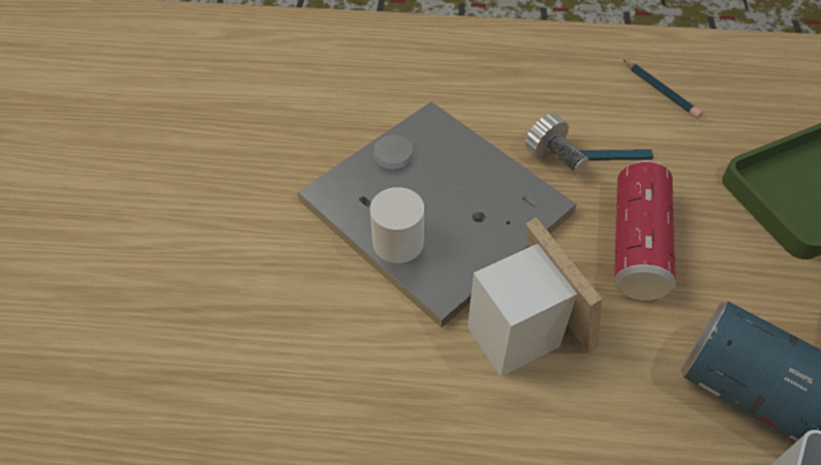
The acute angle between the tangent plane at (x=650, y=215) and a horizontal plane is 3 deg.
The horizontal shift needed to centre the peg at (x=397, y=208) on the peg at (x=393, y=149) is 11.5 cm.
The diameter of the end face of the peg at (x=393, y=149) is 4.1 cm.
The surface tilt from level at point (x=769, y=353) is 12 deg.
